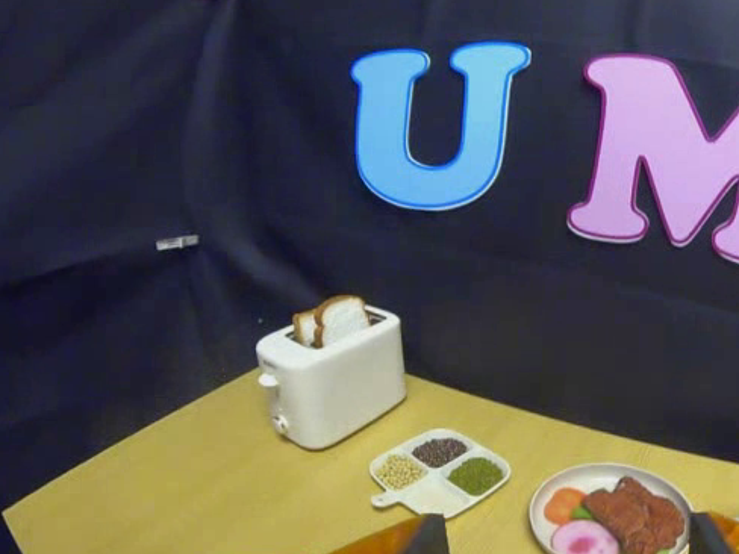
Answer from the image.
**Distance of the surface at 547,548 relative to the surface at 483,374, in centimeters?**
A straight line from the surface at 483,374 to the surface at 547,548 would be 42.3 cm long.

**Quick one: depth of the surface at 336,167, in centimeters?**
Looking through the camera, the surface at 336,167 is about 89.9 cm away.

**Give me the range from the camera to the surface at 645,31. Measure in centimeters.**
The surface at 645,31 sits 51.8 cm from the camera.

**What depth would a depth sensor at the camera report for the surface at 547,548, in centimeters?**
The range from the camera to the surface at 547,548 is 42.6 cm.

